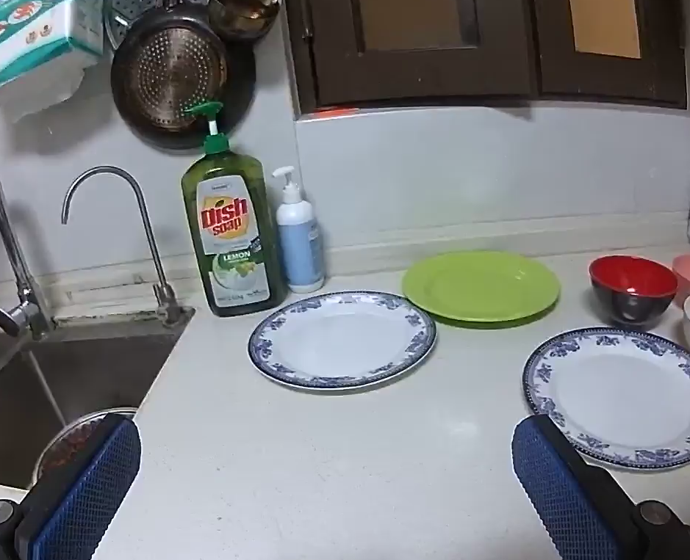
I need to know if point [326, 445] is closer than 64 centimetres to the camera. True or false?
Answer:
true
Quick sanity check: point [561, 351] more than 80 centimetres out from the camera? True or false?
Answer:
false
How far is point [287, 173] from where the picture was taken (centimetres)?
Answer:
60.6
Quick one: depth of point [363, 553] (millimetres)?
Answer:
264
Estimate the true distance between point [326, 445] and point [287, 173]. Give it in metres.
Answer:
0.379
